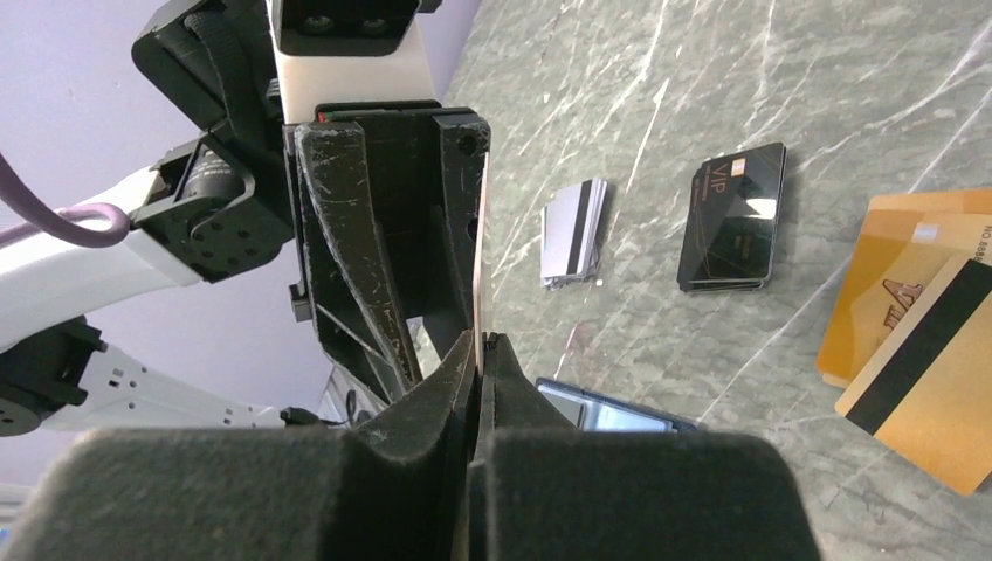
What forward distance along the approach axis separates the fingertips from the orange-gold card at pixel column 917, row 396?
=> Depth-wise, along the approach, the orange-gold card at pixel column 917, row 396 lies in front of the fingers by 1.8 centimeters.
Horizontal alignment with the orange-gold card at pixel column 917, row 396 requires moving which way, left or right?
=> Compared with the jaws, the orange-gold card at pixel column 917, row 396 is off to the right.
